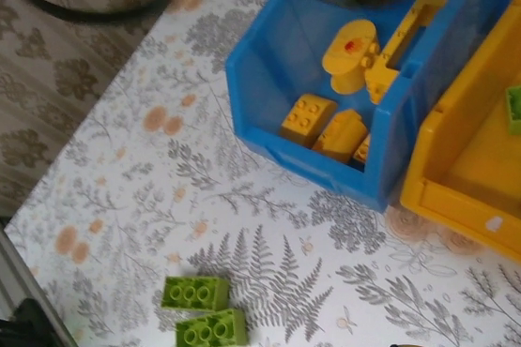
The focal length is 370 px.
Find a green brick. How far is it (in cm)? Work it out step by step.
Position in the image: (220, 330)
Endpoints: (175, 339), (245, 325)
Size in pixels = √((245 − 175)² + (339 − 325)²) = 71 px
Actual size ≈ 6.8 cm
Distance from the camera = focal length × actual size / size in pixels = 370 × 6.8 / 71 = 35.4 cm
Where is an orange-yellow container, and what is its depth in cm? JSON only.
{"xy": [472, 173], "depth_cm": 29.0}
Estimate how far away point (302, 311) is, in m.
0.316
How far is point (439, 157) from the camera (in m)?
0.266
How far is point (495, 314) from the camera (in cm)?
25.5
